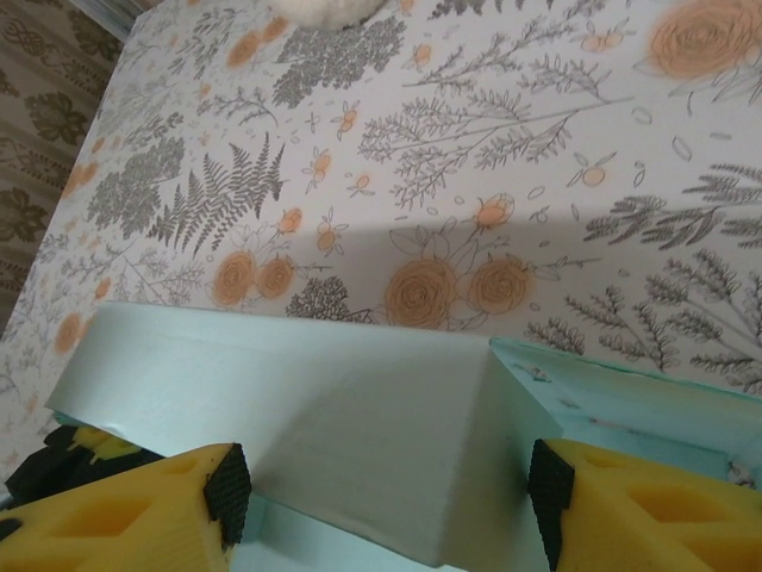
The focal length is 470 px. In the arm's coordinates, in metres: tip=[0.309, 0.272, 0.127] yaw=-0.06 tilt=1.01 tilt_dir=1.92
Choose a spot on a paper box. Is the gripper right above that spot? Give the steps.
Paper box: at (357, 441)
Going straight down, the gripper lands at: (390, 463)
Offset right in the image ≈ 0.000 m
Offset up in the image ≈ 0.003 m
Image right, in the arm's axes = (cos(yaw), sin(yaw)) = (cos(-0.06), sin(-0.06)) = (0.998, -0.060)
Image up, in the arm's axes = (-sin(yaw), cos(yaw)) = (0.060, 0.998)
Move = offset right × image right + offset up × image up = 0.000 × (0.998, -0.060) + 0.003 × (0.060, 0.998) = (0.000, 0.003) m
Target = tip + move = (0.309, 0.272) + (0.000, 0.003) = (0.309, 0.275) m
Distance to move = √(0.000² + 0.003²) = 0.003 m
Lined up (within 0.02 m)? 0.003 < 0.02, so yes
